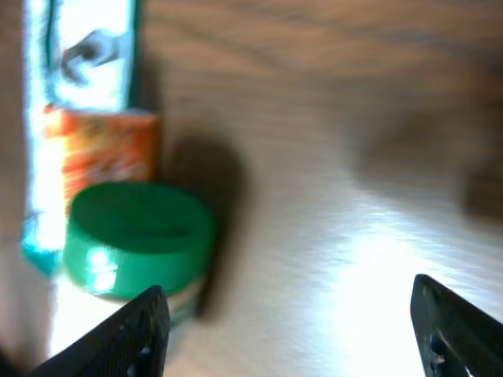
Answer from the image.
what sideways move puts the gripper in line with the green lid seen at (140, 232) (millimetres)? left by 62 mm
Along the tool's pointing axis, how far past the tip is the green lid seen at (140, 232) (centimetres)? 5.5 cm
